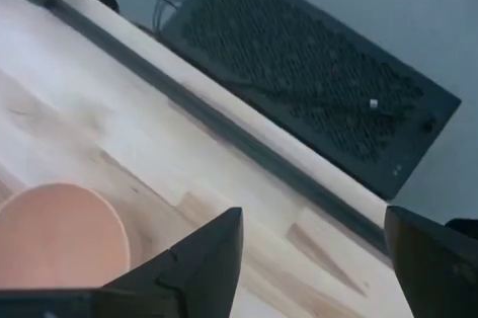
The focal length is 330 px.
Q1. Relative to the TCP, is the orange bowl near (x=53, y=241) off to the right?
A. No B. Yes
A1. A. No

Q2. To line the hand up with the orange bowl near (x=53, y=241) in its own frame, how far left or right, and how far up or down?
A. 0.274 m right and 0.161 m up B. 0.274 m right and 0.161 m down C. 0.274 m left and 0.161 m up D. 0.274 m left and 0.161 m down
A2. D. 0.274 m left and 0.161 m down

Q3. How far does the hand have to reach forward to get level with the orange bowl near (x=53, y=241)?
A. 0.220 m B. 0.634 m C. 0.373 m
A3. A. 0.220 m

